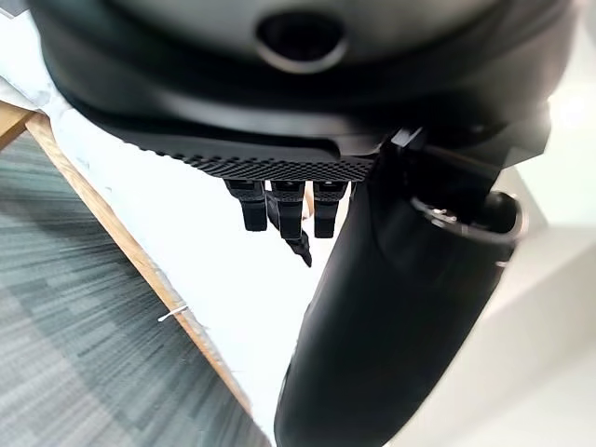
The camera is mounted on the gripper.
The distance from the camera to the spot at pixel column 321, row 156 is 0.07 m.
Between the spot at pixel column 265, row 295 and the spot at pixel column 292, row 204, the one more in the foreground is the spot at pixel column 292, row 204.
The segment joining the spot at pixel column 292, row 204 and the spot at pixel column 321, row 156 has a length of 0.10 m.
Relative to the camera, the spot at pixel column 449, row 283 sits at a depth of 0.07 m.
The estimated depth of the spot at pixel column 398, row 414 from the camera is 0.09 m.
